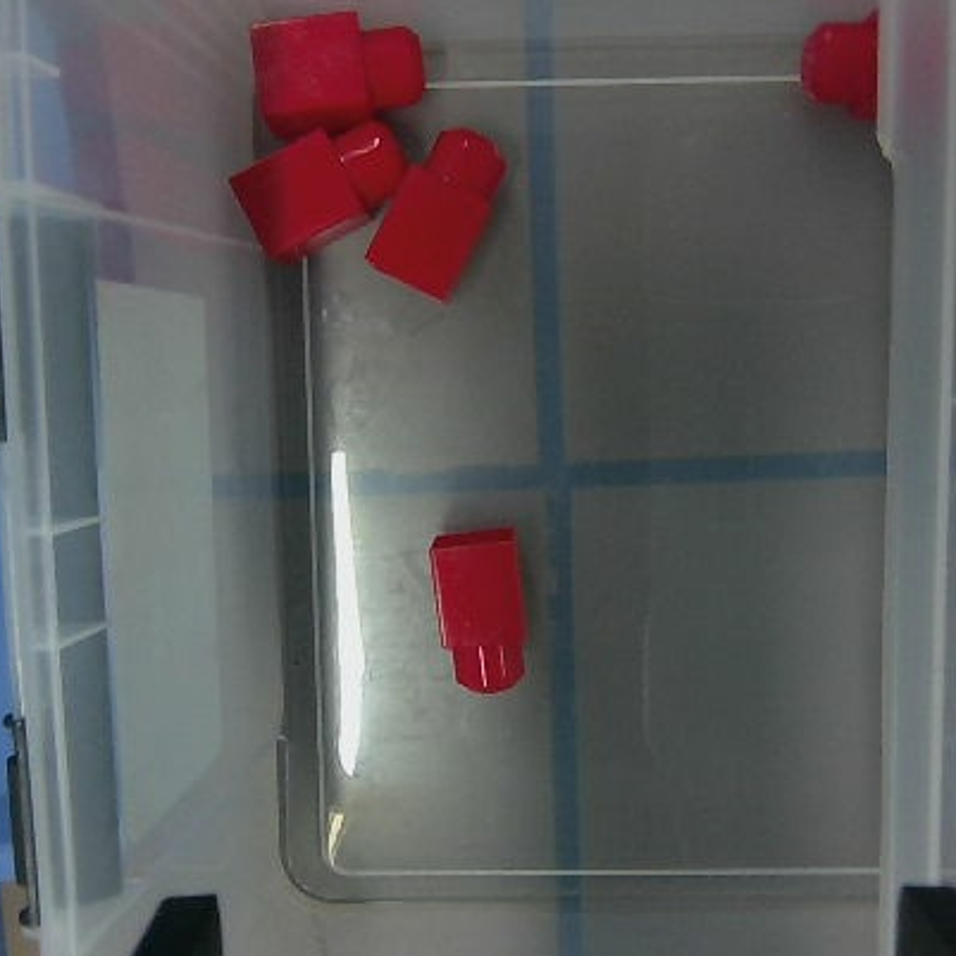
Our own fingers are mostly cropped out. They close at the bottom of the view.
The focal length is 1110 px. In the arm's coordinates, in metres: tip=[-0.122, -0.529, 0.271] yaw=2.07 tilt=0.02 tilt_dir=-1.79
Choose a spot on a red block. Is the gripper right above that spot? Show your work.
Red block: at (478, 585)
Spot straight below the gripper: (516, 611)
Error right in the picture ≈ -0.014 m
Error up in the picture ≈ 0.010 m
Picture right, in the arm's axes = (cos(yaw), sin(yaw)) = (cos(2.07), sin(2.07)) = (-0.479, 0.878)
Picture up, in the arm's axes = (-sin(yaw), cos(yaw)) = (-0.878, -0.479)
Move = error right · picture right + error up · picture up = -0.014 · (-0.479, 0.878) + 0.010 · (-0.878, -0.479) = (-0.002, -0.017) m
Target = tip + move = (-0.122, -0.529) + (-0.002, -0.017) = (-0.124, -0.546) m
Length of the move = √((-0.002)² + (-0.017)²) = 0.017 m
Lined up (within 0.02 m)? 0.017 < 0.02, so yes
